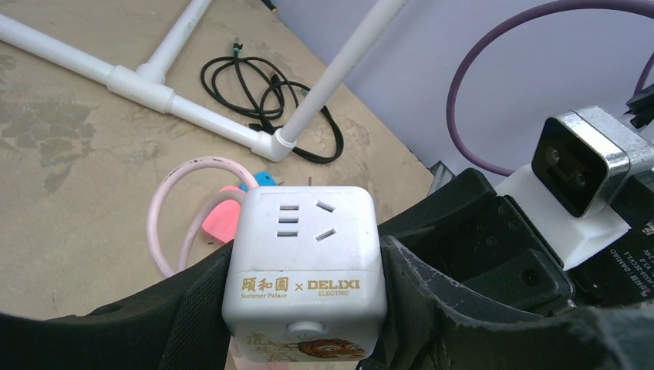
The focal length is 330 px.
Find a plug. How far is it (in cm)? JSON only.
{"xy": [305, 300], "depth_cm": 10.8}
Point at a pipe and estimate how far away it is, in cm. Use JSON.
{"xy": [303, 116], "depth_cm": 42.6}
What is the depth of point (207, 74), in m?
0.509
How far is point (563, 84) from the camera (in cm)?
61.3
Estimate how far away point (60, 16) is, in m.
0.414
